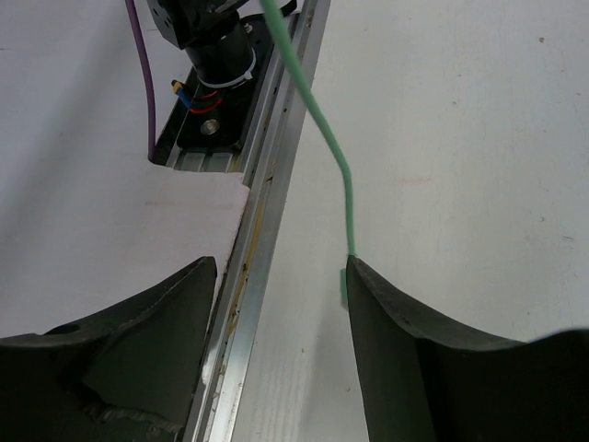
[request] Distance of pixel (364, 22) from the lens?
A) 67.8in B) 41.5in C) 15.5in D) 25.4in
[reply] C
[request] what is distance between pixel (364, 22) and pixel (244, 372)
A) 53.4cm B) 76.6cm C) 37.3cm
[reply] C
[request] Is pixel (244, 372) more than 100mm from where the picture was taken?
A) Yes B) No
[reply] A
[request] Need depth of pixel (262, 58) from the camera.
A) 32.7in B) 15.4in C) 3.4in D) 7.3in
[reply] B
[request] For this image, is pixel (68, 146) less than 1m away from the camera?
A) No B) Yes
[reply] B
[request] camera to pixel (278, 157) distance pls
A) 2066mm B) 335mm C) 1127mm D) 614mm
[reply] B
